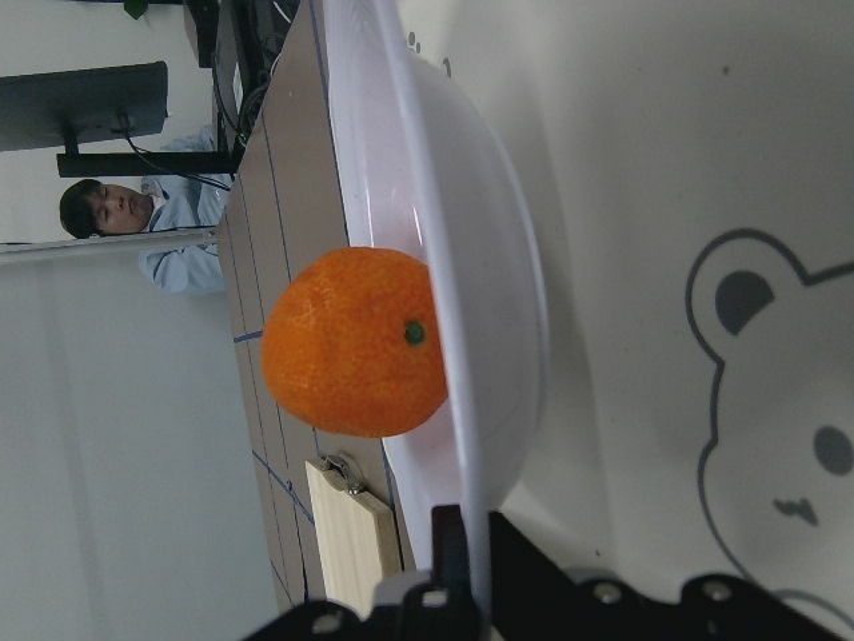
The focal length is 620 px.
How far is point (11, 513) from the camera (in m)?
1.971
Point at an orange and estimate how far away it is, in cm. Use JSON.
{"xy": [351, 347], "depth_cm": 14.6}
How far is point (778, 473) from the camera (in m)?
0.146
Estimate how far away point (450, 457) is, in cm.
20.4
